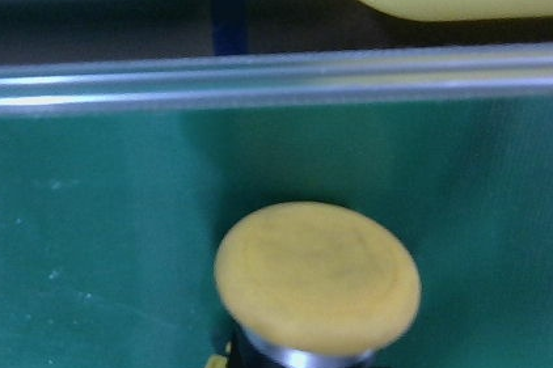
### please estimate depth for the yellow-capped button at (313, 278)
That's 4.7 in.

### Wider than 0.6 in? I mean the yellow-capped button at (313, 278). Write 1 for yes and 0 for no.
1

